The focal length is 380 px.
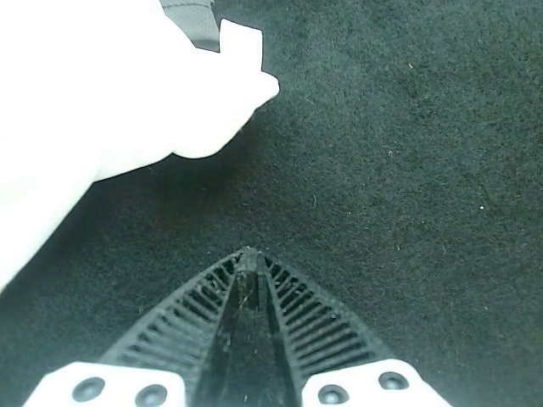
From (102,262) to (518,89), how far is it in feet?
0.580

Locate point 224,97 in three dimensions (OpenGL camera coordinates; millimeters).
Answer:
(-13, 32, -120)

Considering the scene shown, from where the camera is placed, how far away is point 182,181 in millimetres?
150

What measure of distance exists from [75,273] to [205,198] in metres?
0.055

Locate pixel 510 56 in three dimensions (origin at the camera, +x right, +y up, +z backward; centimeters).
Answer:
(9.9, 5.8, -15.7)

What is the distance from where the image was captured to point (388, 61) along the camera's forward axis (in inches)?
6.19

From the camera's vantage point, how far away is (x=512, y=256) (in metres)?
0.146

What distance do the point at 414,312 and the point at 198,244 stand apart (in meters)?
0.084

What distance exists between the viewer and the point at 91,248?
0.145 m

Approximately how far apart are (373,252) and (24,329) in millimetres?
133

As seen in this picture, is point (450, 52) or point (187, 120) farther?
point (450, 52)

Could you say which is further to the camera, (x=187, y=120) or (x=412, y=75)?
(x=412, y=75)

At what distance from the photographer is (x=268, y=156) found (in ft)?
0.495

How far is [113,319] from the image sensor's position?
0.143 m

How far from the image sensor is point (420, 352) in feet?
0.463

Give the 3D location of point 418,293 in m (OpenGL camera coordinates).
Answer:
(0.056, -0.036, -0.144)

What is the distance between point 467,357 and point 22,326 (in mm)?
164

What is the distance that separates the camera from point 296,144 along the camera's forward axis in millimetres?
152

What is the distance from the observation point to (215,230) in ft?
0.482
